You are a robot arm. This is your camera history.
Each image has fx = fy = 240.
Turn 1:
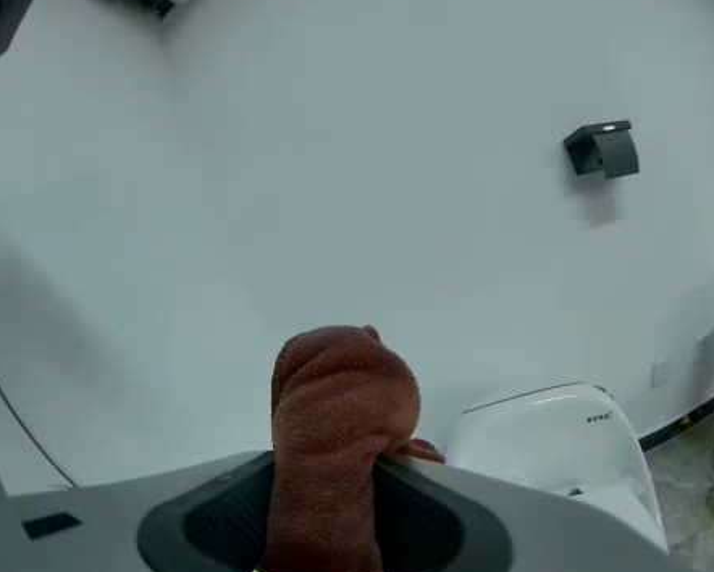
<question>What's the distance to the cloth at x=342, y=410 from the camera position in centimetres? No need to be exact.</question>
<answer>9 centimeters</answer>
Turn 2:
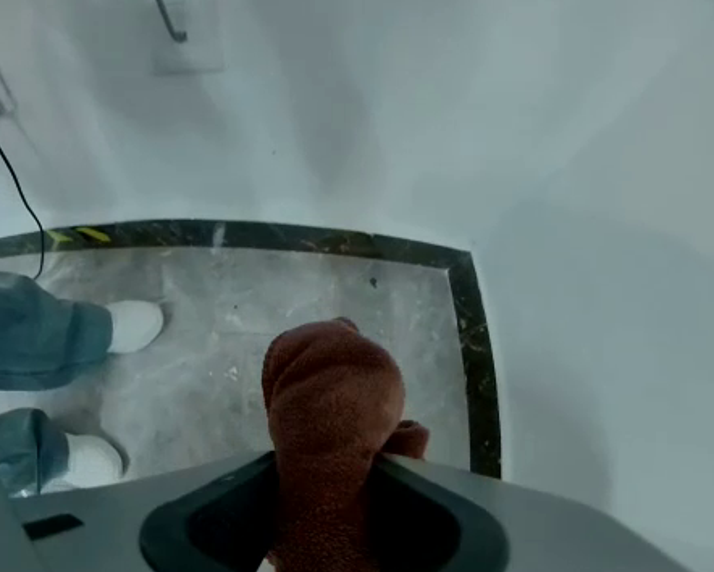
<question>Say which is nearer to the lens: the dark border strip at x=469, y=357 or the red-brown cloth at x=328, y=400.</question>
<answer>The red-brown cloth</answer>
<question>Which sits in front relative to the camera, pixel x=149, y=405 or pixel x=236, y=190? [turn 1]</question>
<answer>Pixel x=149, y=405</answer>
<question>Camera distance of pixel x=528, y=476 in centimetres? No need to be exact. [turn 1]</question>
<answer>33 centimeters</answer>
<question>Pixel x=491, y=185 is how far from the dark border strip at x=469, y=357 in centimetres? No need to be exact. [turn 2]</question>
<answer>38 centimeters</answer>
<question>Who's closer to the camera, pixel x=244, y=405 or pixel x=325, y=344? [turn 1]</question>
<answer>Pixel x=325, y=344</answer>
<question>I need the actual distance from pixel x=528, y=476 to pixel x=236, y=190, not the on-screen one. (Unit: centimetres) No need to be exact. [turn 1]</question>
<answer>107 centimeters</answer>
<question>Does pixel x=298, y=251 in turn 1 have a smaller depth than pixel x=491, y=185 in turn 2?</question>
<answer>No</answer>
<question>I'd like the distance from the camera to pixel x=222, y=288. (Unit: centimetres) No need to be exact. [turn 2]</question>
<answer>46 centimeters</answer>
